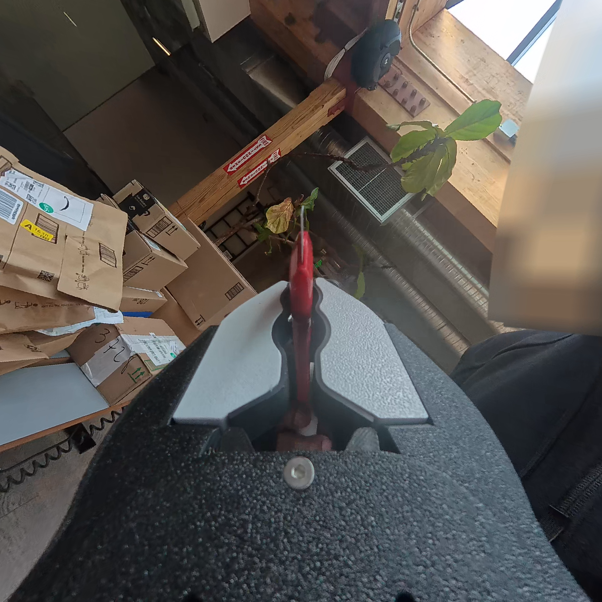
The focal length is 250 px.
Prompt: Camera-wise, the point at (364, 347) or the point at (400, 229), which is closer?
Response: the point at (364, 347)

Prompt: Which is further into the scene, the point at (446, 233) or the point at (155, 330)?
Response: the point at (446, 233)

Prompt: what is distance of the point at (391, 305) to the camera
Response: approx. 381 centimeters

